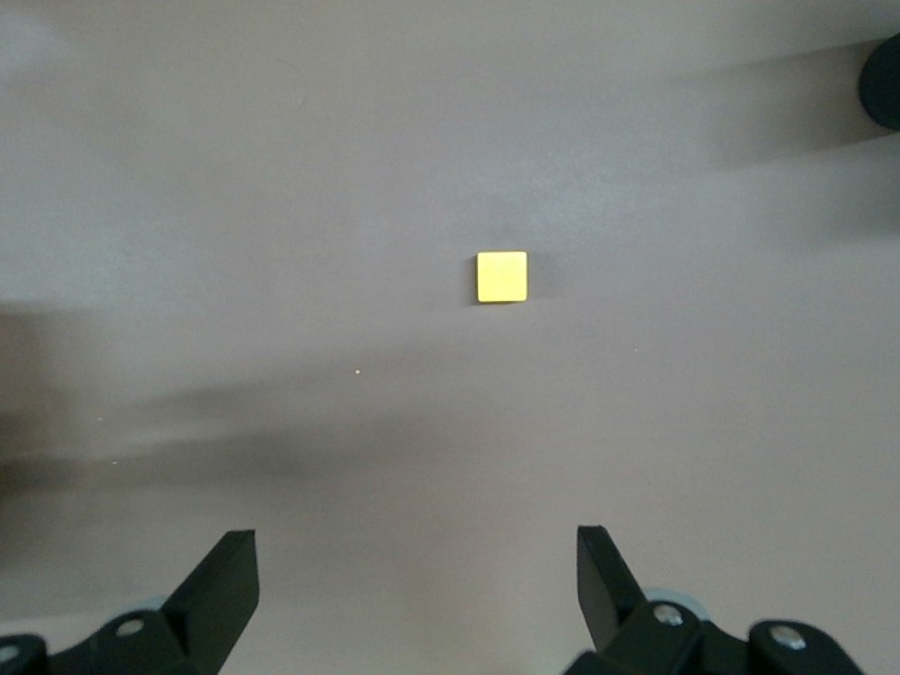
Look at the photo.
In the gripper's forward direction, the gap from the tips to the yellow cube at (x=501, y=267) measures 404 mm.
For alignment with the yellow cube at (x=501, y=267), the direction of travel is right.
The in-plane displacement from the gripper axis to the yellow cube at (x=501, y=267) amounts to 63 mm right and 87 mm up.
